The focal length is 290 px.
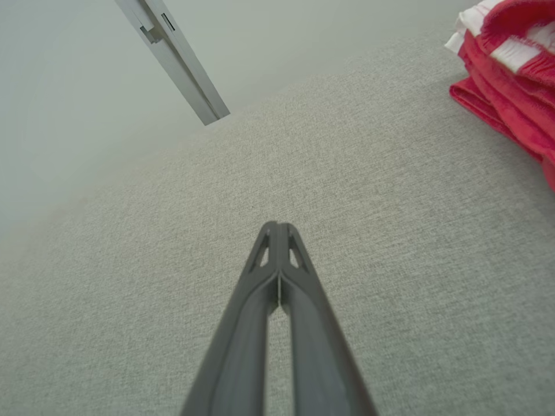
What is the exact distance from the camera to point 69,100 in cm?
65.4

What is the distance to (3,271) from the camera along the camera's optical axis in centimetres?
37.8

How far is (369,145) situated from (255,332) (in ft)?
0.618

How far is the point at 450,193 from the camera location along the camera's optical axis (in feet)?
0.547

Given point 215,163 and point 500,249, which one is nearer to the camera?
point 500,249

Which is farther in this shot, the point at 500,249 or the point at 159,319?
the point at 159,319

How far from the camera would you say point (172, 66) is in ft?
2.077

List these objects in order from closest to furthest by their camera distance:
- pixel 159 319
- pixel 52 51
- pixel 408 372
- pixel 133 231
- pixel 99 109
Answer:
pixel 408 372, pixel 159 319, pixel 133 231, pixel 52 51, pixel 99 109

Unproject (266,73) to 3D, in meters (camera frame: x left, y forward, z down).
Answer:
(0.025, 0.659, -0.313)

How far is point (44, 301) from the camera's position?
276 mm

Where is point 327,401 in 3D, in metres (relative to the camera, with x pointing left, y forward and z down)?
(-0.009, 0.052, 0.035)

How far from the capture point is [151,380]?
171 mm

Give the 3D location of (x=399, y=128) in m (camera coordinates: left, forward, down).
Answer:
(-0.092, 0.218, -0.060)

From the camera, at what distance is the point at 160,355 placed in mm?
179

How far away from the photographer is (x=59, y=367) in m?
0.210

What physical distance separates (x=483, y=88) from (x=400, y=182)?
7.6cm

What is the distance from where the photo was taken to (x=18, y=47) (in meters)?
0.570

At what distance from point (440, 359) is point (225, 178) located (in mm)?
213

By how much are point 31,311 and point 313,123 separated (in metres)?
0.339

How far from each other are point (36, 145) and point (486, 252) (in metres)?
0.960

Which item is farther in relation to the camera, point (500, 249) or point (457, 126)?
point (457, 126)

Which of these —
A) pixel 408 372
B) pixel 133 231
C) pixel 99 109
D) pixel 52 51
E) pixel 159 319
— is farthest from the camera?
pixel 99 109

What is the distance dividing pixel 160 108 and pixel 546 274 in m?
0.750
